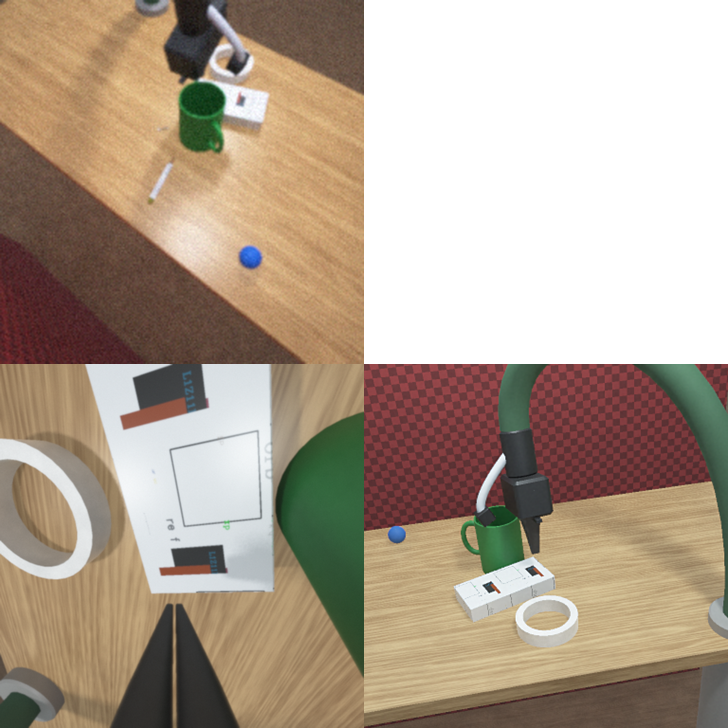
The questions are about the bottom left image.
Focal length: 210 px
Hey, which is nearer the camera, point (64, 454) or the box at (194, 470)? Answer in a sentence.
Answer: The nearer one is the box at (194, 470).
Guess how far point (3, 422) is from the lens. Roughly is fine. Answer in a sentence.
Answer: I'd say 143 mm.
Range to point (42, 505)? Roughly is fine. Tell me briefly.
Answer: About 165 mm.
Report the depth value at point (315, 464). Roughly is fine. Tell me briefly.
Answer: Close to 81 mm.
Determine whether point (351, 708) is positioned farther from the camera than point (114, 664). Answer yes or no.
Answer: No
400 mm: is point (93, 663) farther than that from the camera? Answer yes or no.
Answer: No
In the actual world, point (64, 454) is how far from the box at (194, 470)? Roughly is fine. Tell me briefly.
Answer: About 91 mm, straight-line.
